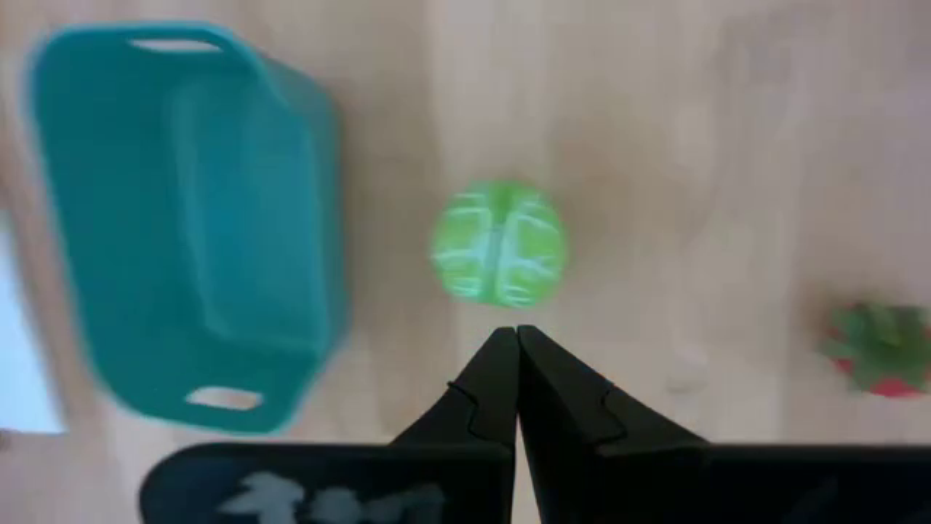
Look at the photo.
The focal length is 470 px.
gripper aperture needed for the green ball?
4.9 centimetres
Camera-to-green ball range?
16.7 centimetres
